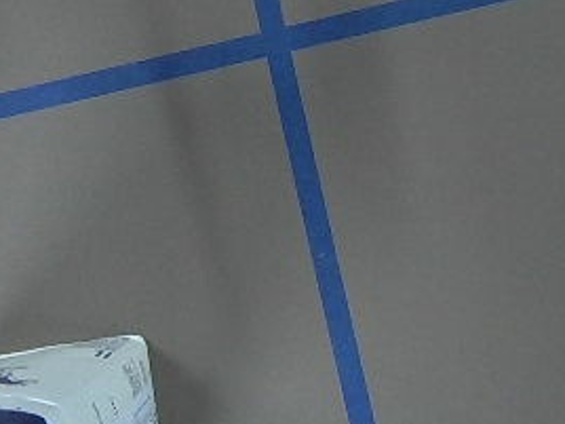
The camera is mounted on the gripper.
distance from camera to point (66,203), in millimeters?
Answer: 405
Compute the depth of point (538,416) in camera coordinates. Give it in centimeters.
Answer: 38.8
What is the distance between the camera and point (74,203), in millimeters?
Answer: 405
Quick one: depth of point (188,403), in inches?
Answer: 15.9
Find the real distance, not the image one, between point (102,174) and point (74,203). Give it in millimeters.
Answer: 17
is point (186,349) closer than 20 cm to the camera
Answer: no
